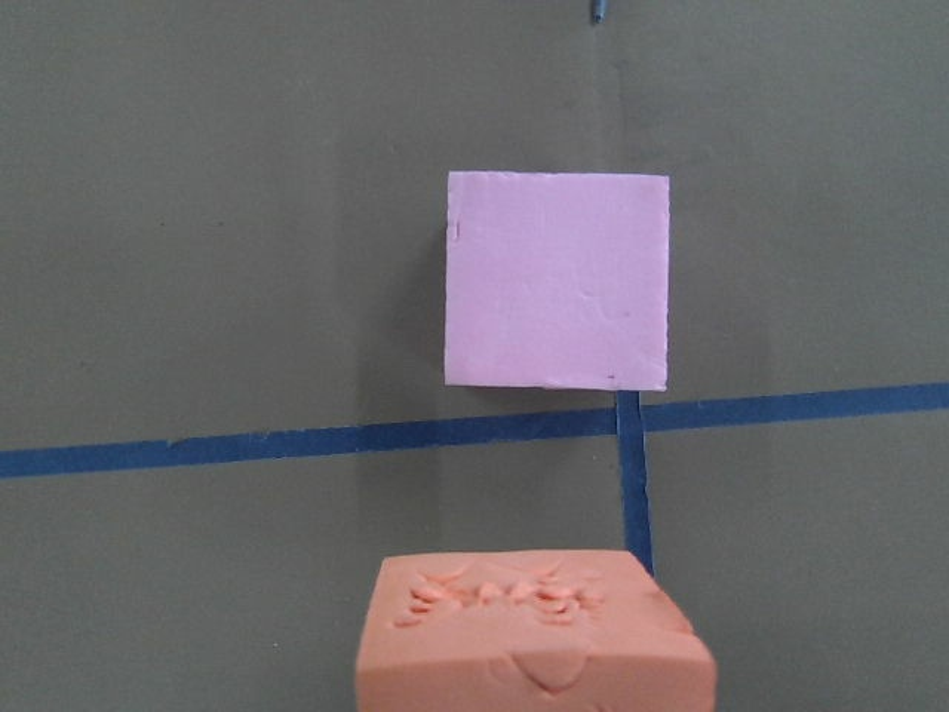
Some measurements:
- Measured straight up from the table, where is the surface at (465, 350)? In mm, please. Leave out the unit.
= 59
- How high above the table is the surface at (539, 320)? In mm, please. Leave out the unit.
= 59
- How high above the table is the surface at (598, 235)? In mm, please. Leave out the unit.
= 59
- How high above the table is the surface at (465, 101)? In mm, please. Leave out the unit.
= 0
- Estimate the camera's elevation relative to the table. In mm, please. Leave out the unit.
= 248
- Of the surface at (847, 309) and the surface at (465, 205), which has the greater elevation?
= surface at (465, 205)
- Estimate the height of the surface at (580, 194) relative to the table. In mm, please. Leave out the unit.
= 59
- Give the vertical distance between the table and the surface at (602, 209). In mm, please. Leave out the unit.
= 59
